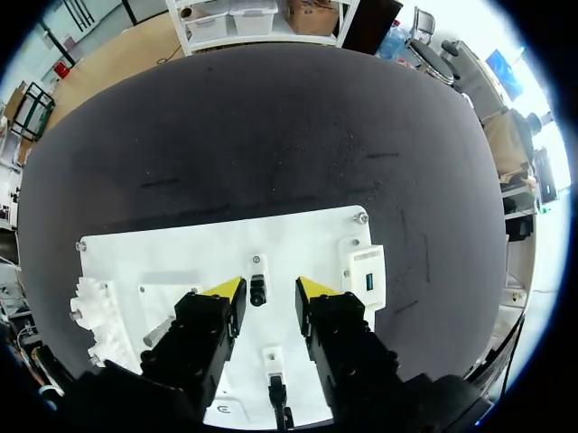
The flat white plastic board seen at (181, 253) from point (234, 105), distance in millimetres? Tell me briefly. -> Straight line: 140 mm.
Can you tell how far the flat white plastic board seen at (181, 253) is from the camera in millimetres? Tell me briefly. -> About 131 mm.
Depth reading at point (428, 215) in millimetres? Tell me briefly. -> Around 162 mm.
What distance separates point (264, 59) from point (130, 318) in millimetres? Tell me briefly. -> About 311 mm, straight-line.
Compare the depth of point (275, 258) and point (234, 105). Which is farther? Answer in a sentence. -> Point (234, 105) is the farther one.
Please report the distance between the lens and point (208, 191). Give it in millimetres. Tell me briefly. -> Roughly 147 mm.
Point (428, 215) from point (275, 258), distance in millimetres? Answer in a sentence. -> It's about 171 mm.
